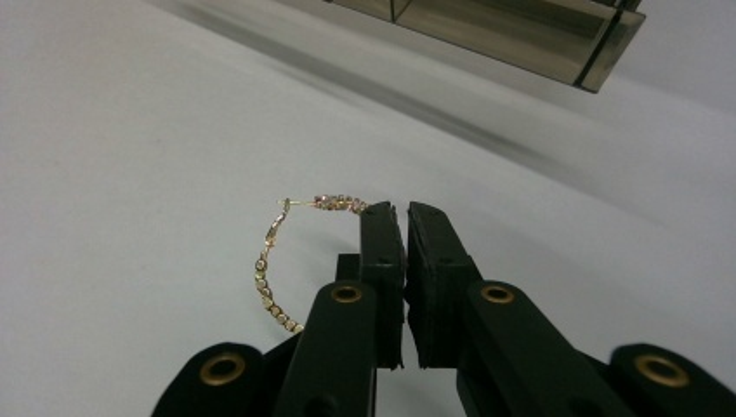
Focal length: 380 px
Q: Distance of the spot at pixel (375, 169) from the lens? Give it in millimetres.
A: Somewhere near 159 millimetres.
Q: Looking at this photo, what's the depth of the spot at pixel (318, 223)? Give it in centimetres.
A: Approximately 15.0 centimetres.
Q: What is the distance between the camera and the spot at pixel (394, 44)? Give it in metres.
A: 0.191 metres.
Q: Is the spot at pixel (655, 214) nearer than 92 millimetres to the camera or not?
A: No.
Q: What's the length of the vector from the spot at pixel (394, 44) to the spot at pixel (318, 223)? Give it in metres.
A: Straight line: 0.104 metres.
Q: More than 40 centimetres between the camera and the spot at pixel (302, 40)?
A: No.
